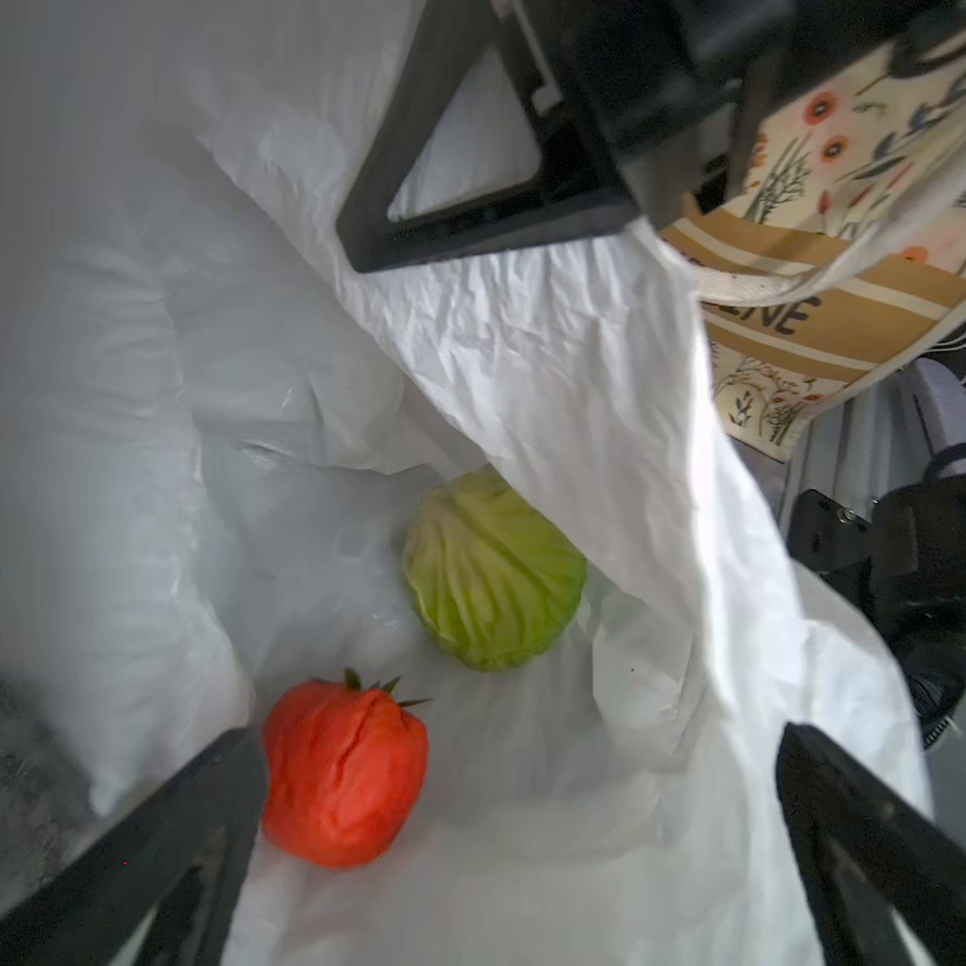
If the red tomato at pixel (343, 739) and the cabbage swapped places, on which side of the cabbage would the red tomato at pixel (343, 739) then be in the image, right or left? Right.
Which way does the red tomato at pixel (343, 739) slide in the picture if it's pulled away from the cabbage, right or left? Left.
